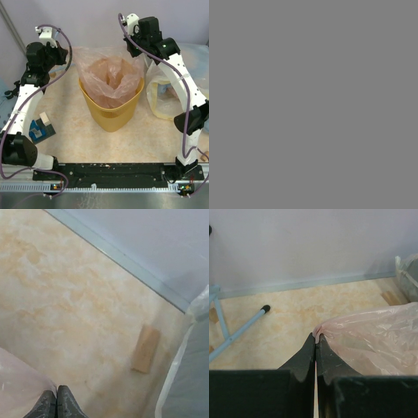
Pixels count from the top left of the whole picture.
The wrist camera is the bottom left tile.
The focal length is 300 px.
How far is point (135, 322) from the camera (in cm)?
51.6
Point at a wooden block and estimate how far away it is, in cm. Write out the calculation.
Position in the image: (146, 349)
Opposite edges: (138, 371), (152, 326)
Size in pixels = √((152 - 138)² + (371 - 326)²) = 47 px
Actual size ≈ 8.3 cm
Distance from the camera = focal length × actual size / size in pixels = 300 × 8.3 / 47 = 53.0 cm
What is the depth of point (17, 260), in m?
0.506
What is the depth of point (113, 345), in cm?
50.2
